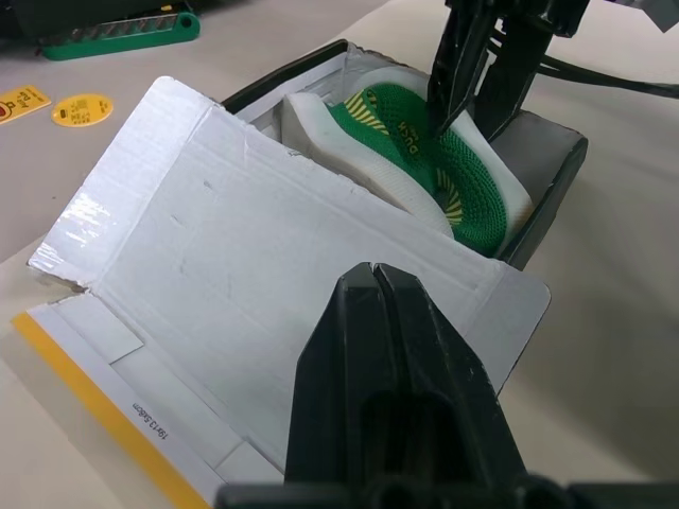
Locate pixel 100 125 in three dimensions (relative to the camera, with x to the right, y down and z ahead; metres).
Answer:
(-0.178, -0.097, 0.309)

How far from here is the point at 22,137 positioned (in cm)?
29.2

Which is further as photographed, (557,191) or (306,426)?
(557,191)

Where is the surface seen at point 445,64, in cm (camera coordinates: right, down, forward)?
(5.1, -9.2, 19.9)

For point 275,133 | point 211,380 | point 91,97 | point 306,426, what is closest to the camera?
point 306,426

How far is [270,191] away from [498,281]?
101 millimetres

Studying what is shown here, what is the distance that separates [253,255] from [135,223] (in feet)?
0.22

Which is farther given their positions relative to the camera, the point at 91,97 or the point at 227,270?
the point at 91,97

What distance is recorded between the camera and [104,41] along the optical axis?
0.36 metres

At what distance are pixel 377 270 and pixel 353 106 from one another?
0.17 metres

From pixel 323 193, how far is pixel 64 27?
31.7cm

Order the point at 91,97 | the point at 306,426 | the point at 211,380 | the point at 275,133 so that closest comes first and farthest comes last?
1. the point at 306,426
2. the point at 211,380
3. the point at 275,133
4. the point at 91,97

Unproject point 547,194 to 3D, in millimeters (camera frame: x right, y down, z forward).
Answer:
(98, -29, 195)

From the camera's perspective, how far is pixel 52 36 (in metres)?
0.34

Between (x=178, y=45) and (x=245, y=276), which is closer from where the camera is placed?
(x=245, y=276)

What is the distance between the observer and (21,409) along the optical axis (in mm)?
179

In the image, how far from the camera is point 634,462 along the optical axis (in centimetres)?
19.3

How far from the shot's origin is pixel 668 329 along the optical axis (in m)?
0.23

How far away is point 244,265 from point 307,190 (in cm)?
4.2

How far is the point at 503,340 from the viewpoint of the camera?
131mm

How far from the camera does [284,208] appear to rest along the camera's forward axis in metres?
0.18

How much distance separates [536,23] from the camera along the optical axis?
19.7 cm

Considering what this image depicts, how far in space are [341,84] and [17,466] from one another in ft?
0.89
